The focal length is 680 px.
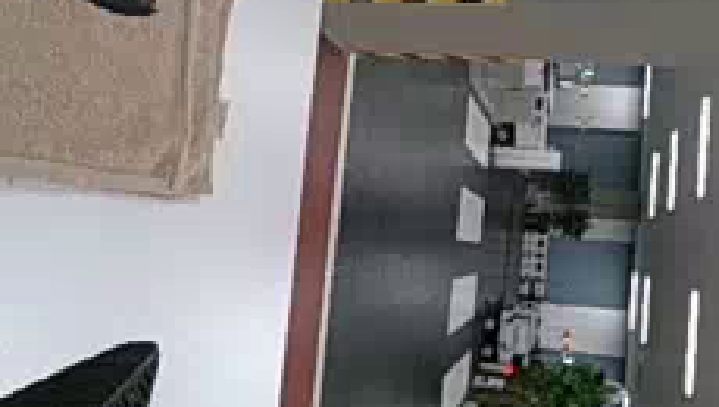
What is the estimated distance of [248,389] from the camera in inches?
21.75

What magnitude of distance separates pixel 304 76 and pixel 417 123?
13.642 feet

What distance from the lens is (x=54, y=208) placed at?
1.099ft

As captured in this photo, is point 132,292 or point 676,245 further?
point 676,245

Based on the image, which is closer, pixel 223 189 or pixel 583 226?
pixel 223 189

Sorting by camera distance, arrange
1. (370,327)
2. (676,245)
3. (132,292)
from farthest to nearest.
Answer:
(676,245)
(370,327)
(132,292)

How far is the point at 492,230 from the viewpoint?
9.335m

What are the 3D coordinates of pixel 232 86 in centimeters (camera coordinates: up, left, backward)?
(8.3, 8.8, -48.5)

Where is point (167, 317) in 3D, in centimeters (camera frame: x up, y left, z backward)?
(-7.0, 11.7, -43.4)

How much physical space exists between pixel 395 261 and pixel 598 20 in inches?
96.48

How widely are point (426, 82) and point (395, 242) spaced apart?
1.272 meters

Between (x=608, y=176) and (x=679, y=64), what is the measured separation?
12.058 meters

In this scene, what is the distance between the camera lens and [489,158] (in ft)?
28.516

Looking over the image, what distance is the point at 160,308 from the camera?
1.403ft

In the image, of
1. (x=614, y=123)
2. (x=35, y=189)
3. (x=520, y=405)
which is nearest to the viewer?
(x=35, y=189)

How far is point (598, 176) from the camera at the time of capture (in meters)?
14.079

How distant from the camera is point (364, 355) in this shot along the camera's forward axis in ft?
12.756

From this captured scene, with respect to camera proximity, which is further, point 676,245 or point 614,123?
point 614,123

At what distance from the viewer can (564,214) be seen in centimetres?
1399.7

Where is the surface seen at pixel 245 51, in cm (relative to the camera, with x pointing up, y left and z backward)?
(11.0, 8.1, -49.7)

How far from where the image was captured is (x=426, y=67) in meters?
4.871

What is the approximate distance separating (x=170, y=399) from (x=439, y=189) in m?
5.270

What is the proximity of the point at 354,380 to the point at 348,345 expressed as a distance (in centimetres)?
25.5
